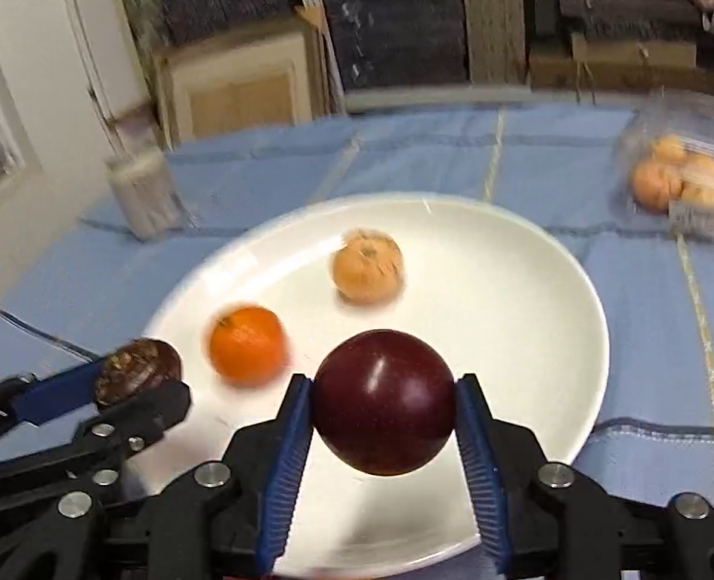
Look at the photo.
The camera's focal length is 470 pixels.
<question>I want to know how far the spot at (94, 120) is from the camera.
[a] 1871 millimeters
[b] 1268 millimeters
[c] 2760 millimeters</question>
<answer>b</answer>
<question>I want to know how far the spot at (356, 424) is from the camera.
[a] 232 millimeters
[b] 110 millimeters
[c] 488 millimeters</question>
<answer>b</answer>
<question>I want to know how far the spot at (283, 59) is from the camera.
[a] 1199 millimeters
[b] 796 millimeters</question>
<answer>a</answer>
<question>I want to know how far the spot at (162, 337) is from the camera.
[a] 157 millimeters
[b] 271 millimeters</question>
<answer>b</answer>
